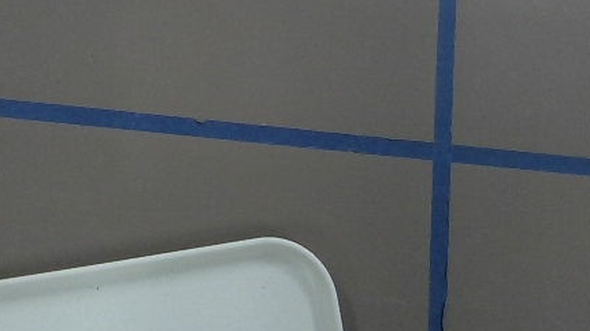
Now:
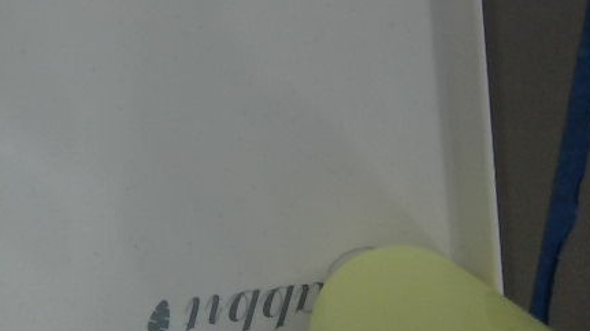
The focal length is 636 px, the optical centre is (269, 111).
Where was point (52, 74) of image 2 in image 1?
out of view
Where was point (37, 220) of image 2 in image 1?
out of view
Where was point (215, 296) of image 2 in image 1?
out of view
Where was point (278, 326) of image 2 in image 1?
out of view
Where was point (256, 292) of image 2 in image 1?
out of view
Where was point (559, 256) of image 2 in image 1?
out of view
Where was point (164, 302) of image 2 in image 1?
out of view
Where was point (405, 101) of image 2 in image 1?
out of view
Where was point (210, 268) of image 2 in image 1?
out of view
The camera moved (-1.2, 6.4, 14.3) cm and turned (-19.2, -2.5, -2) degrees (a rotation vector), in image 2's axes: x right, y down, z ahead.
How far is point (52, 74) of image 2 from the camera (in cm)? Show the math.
Match in image 1: out of view, so can't triangulate
Depth by eye: about 20.1 cm
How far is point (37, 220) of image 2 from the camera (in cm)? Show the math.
Match in image 1: out of view, so can't triangulate
Depth by eye: about 20.7 cm
